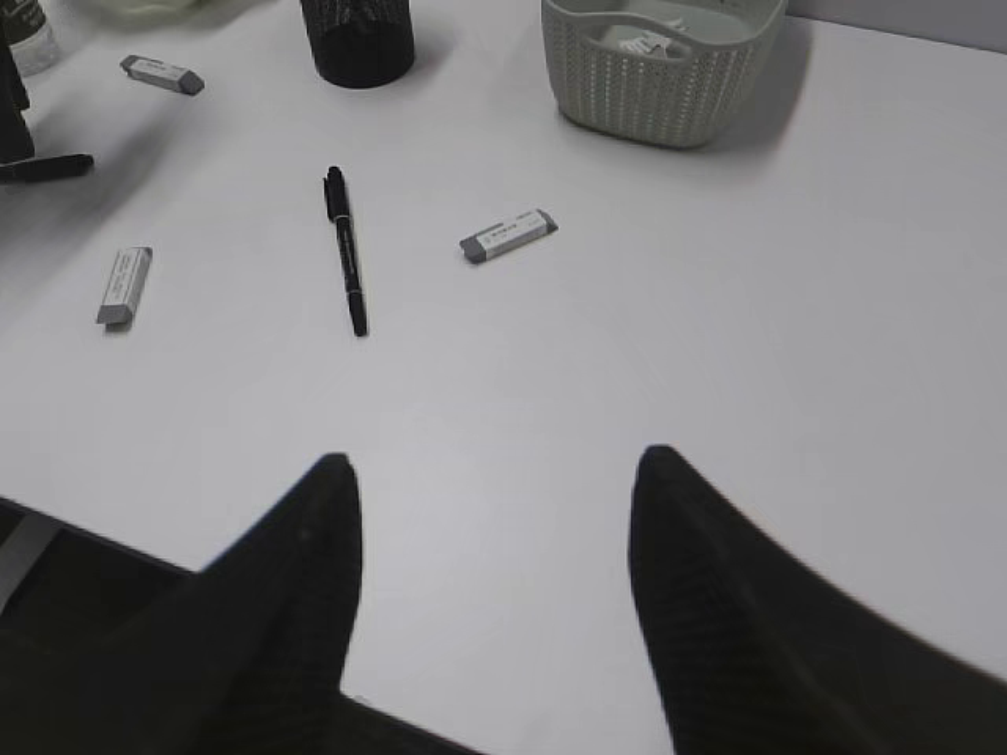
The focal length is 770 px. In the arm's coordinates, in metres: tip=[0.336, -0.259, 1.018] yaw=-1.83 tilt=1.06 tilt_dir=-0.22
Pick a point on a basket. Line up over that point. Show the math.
Basket: pixel (655, 71)
Spot straight below the gripper: below the image
Offset right in the image: about 0.093 m
Offset up in the image: about 0.367 m
Image right, in the arm's axes = (cos(yaw), sin(yaw)) = (cos(-1.83), sin(-1.83)) = (-0.256, -0.967)
Image up, in the arm's axes = (-sin(yaw), cos(yaw)) = (0.967, -0.256)
Move = offset right * image right + offset up * image up = 0.093 * (-0.256, -0.967) + 0.367 * (0.967, -0.256) = (0.331, -0.184) m
New position = tip + move = (0.336, -0.259) + (0.331, -0.184) = (0.667, -0.443) m
Distance to move = sqrt(0.331^2 + (-0.184)^2) = 0.379 m
Lined up to begin with (within 0.02 m)? 0.379 >= 0.02, so no
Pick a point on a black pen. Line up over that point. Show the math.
Black pen: pixel (337, 205)
Spot straight below the gripper: below the image
Offset right in the image: about -0.110 m
Offset up in the image: about 0.315 m
Image right, in the arm's axes = (cos(yaw), sin(yaw)) = (cos(-1.83), sin(-1.83)) = (-0.256, -0.967)
Image up, in the arm's axes = (-sin(yaw), cos(yaw)) = (0.967, -0.256)
Move = offset right * image right + offset up * image up = -0.110 * (-0.256, -0.967) + 0.315 * (0.967, -0.256) = (0.333, 0.026) m
New position = tip + move = (0.336, -0.259) + (0.333, 0.026) = (0.669, -0.233) m
Distance to move = sqrt(0.333^2 + 0.026^2) = 0.334 m
Lined up to begin with (within 0.02 m)? 0.334 >= 0.02, so no
